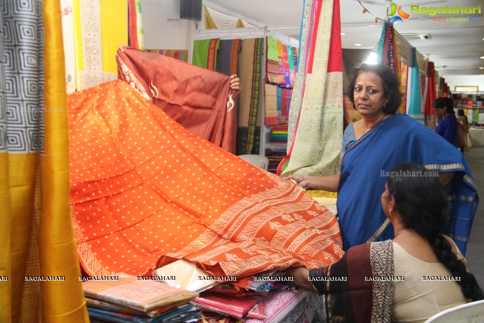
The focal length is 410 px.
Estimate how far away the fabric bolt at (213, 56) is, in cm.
484.0
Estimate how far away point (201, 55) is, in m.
4.941
